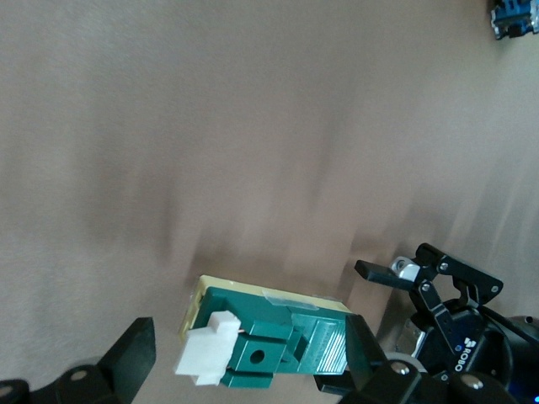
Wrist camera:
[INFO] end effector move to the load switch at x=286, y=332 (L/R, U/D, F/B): 2.0cm right / 1.6cm down / 1.9cm forward
